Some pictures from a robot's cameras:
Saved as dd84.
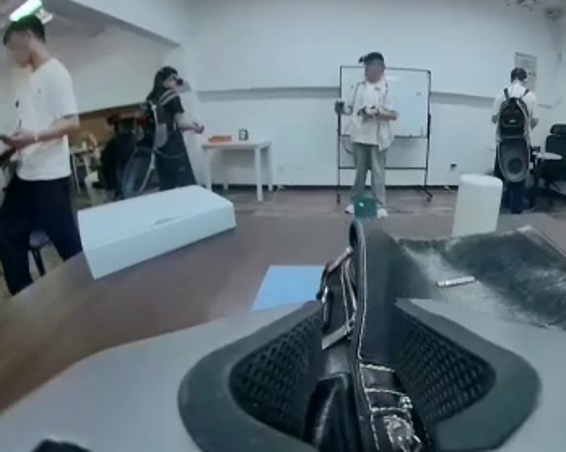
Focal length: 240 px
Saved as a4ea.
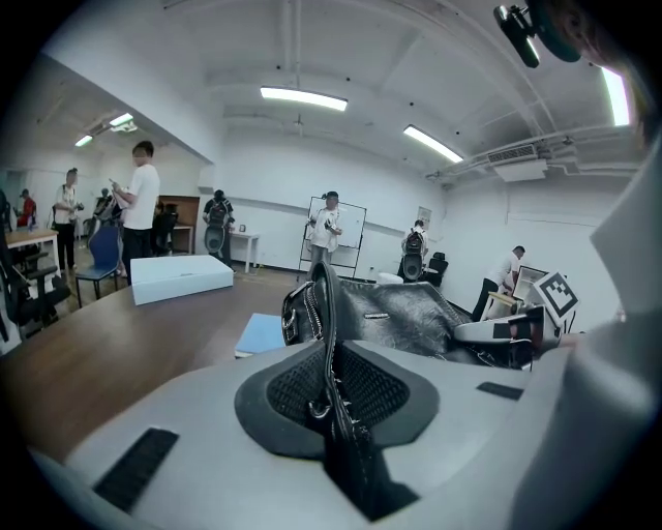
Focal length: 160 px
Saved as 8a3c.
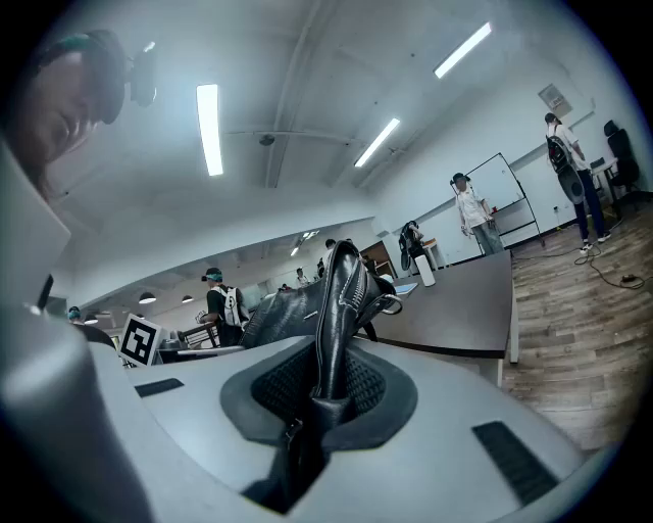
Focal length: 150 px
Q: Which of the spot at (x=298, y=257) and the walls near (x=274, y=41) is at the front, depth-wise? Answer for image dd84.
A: spot at (x=298, y=257)
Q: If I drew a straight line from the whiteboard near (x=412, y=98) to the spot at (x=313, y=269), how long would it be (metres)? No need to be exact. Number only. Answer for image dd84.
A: 3.2
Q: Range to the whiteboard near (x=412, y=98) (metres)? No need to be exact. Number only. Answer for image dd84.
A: 2.6
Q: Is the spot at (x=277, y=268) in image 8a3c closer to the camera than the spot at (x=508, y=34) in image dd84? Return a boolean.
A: false
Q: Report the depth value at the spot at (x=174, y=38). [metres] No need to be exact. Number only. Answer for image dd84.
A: 2.8
